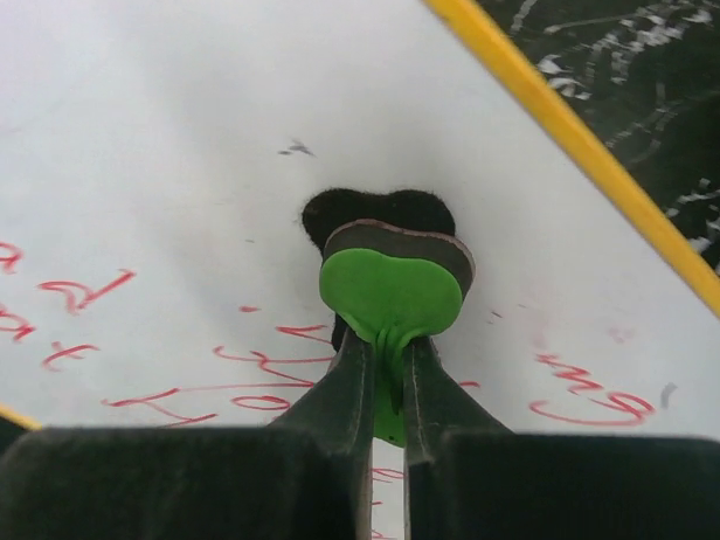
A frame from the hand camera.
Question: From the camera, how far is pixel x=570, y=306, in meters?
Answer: 0.131 m.

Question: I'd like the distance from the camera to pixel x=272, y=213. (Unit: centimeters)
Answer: 13.5 cm.

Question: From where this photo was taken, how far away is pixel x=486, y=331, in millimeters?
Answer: 145 mm.

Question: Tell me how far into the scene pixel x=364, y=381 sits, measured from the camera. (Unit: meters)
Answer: 0.100 m.

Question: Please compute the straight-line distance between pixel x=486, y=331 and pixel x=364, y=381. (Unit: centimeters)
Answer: 5.7 cm.

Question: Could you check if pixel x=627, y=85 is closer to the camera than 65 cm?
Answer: Yes.

